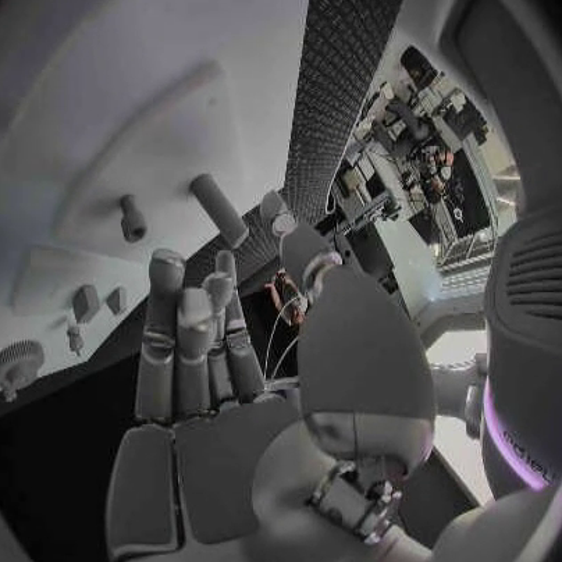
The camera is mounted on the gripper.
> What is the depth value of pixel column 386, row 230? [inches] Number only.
117.0
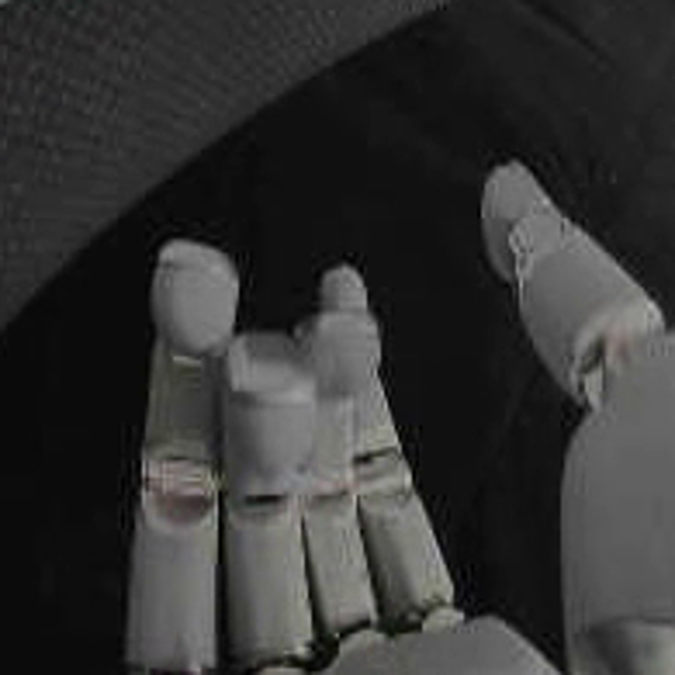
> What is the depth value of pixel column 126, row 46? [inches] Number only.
8.4
